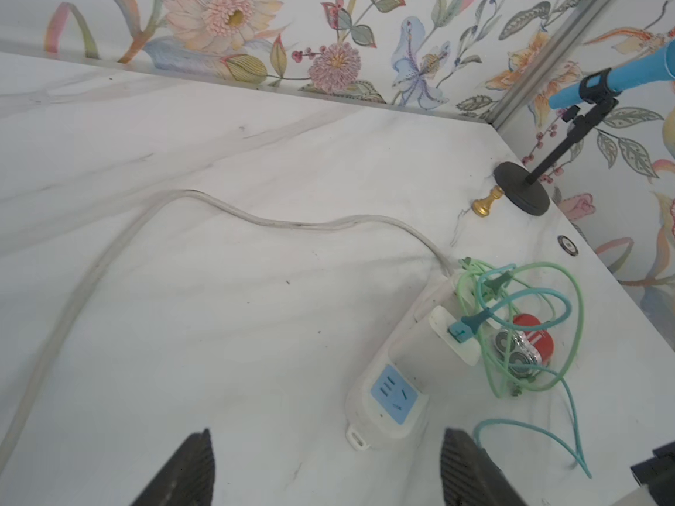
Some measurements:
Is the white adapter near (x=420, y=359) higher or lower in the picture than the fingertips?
Higher.
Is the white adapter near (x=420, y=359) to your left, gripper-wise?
No
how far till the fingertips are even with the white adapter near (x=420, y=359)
Roughly 17.5 cm.
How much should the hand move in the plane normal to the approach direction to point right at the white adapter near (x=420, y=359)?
Right: 7.1 cm, down: 13.8 cm.
